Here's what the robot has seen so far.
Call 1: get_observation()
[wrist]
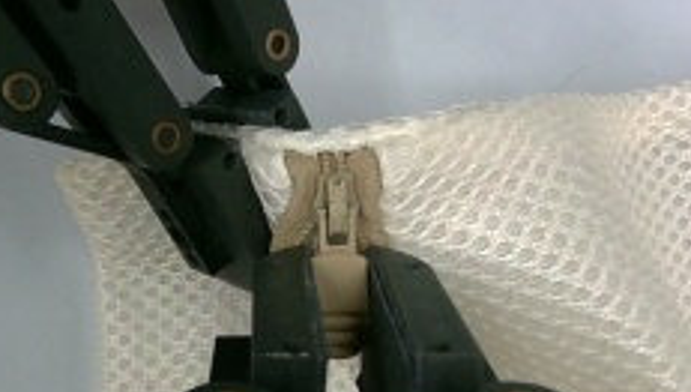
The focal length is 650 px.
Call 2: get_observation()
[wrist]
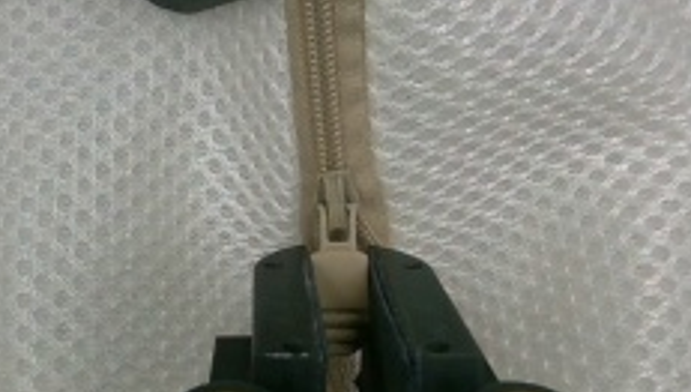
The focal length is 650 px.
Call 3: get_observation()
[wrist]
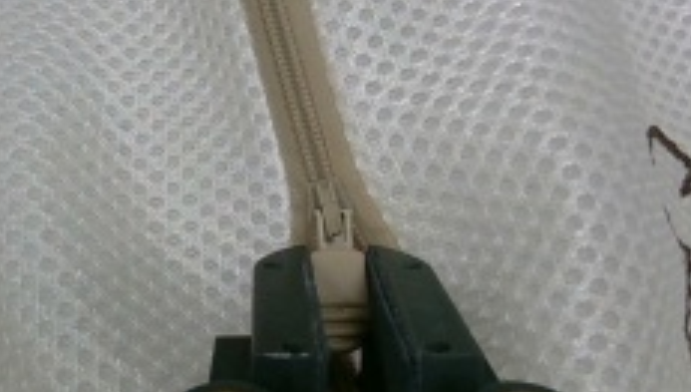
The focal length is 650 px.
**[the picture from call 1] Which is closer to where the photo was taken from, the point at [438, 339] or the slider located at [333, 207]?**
That would be the point at [438, 339].

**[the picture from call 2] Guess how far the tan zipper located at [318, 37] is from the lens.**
5 inches, roughly.

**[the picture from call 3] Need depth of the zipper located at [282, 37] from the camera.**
The zipper located at [282, 37] sits about 5 inches away.

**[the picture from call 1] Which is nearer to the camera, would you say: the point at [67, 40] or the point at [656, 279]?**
The point at [67, 40] is closer.

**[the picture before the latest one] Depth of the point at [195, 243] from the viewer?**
About 5 inches.

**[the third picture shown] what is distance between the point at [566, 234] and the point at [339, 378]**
It comes to 2 inches.

